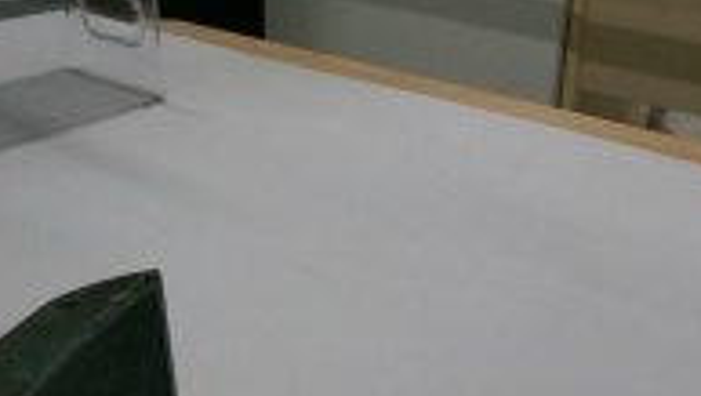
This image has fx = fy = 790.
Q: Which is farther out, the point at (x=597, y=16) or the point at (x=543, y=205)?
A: The point at (x=597, y=16)
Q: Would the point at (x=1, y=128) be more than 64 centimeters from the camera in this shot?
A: No
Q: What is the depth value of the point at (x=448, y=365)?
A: ~25.9 centimeters
